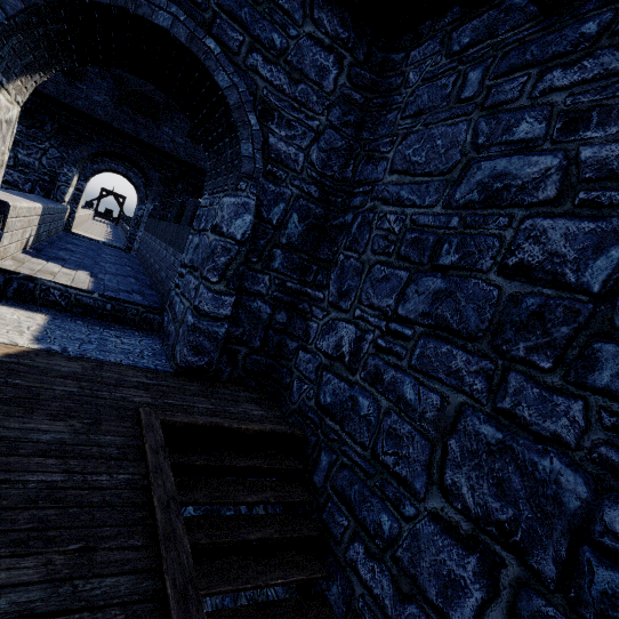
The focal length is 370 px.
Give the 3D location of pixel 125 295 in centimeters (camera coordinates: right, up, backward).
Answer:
(-362, 27, -721)

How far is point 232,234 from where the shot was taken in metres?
5.12

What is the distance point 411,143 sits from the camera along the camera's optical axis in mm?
4808

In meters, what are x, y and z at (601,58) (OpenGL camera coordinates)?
(2.41, 2.07, -3.05)

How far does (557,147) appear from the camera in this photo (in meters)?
3.14

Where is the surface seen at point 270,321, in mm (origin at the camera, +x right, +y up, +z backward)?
(-644, -204, -5980)

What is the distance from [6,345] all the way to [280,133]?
4.46 metres

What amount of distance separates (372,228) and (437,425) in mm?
2744

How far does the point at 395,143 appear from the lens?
5.10 m

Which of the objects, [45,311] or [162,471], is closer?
[162,471]

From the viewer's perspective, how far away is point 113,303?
21.9 ft

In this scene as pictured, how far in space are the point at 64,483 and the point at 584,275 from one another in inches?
160

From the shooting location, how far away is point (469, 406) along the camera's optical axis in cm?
315

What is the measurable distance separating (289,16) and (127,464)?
5.77 m

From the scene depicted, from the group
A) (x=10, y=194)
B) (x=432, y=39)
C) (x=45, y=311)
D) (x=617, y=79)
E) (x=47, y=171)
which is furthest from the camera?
(x=47, y=171)

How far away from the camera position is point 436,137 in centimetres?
444

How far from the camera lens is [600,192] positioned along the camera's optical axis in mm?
2769

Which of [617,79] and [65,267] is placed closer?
[617,79]

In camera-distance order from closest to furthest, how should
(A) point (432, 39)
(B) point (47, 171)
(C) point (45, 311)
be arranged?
(A) point (432, 39), (C) point (45, 311), (B) point (47, 171)

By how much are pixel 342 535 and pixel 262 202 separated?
447 cm

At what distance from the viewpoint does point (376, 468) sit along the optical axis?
3806 mm

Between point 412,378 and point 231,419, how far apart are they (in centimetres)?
226
